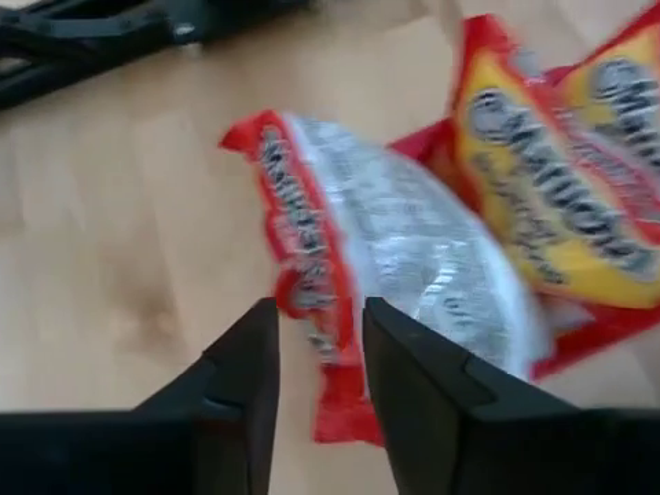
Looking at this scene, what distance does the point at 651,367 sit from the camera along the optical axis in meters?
0.254

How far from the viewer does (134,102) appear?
1.066 feet

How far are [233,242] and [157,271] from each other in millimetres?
53

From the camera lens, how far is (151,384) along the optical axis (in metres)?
0.262

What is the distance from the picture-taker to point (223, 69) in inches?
12.97

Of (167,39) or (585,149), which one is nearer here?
(585,149)

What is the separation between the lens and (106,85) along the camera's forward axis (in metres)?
0.331

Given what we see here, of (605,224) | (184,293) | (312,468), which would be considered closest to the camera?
(605,224)

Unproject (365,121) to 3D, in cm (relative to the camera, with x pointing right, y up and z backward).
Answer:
(2.3, 8.5, -31.0)

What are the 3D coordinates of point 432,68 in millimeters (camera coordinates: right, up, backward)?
(70, 124, -319)

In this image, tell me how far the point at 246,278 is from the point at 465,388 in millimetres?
224

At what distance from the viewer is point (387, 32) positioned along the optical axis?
0.331 meters

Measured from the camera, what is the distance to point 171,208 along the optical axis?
297mm

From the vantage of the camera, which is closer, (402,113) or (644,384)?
(644,384)

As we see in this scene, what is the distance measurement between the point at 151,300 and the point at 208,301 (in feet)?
0.123

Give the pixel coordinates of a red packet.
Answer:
[399,261]

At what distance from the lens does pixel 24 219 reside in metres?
0.300

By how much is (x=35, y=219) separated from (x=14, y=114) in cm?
9.7
